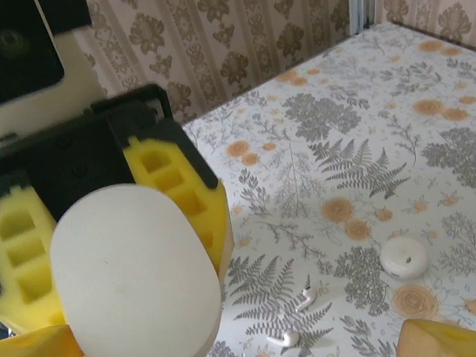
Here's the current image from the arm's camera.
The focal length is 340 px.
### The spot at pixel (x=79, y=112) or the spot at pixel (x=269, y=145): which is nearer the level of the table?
The spot at pixel (x=269, y=145)

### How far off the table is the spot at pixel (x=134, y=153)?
Approximately 29.6 cm

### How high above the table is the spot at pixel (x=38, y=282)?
Approximately 29.3 cm

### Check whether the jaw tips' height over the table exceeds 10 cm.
Yes

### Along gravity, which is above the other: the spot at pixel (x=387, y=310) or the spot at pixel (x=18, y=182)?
The spot at pixel (x=18, y=182)

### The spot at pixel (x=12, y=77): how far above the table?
Approximately 33.6 cm

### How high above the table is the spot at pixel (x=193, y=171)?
Approximately 28.7 cm

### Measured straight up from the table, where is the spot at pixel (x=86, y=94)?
Approximately 30.8 cm

